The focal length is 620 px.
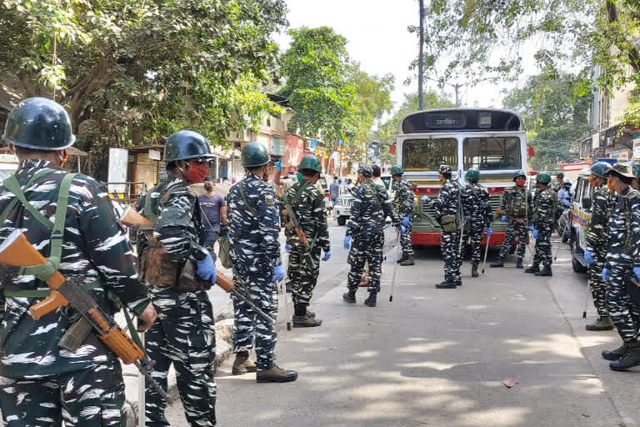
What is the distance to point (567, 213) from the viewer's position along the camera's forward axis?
16.7 metres

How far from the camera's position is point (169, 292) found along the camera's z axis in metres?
3.43

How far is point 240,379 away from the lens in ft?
17.4

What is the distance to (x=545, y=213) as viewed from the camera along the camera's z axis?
1089 centimetres

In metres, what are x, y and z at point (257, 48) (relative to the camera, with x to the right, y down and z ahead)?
(-1.40, -3.70, 13.97)

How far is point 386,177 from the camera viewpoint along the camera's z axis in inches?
1243

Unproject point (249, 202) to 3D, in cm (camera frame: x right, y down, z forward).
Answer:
(-58, -9, 516)

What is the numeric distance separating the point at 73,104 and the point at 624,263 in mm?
12432

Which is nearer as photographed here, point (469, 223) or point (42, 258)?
point (42, 258)

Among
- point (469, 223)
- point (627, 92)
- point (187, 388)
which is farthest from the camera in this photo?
point (627, 92)

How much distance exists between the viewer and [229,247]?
222 inches

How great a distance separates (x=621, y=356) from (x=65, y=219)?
511 cm

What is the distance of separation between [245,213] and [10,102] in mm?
12869

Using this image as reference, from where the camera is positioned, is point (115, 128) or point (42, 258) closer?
point (42, 258)

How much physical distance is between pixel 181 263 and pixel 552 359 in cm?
393

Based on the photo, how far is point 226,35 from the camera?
13.1 metres

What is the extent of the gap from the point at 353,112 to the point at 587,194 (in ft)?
108

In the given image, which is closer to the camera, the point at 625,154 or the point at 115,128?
the point at 115,128

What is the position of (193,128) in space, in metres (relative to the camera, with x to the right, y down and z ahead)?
(-3.10, -2.08, 15.26)

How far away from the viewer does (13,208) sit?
95.4 inches

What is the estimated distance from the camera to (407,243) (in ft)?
41.0

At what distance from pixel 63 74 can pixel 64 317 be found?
9.58 meters

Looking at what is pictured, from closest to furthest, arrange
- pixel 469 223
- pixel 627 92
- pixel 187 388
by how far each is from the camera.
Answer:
1. pixel 187 388
2. pixel 469 223
3. pixel 627 92
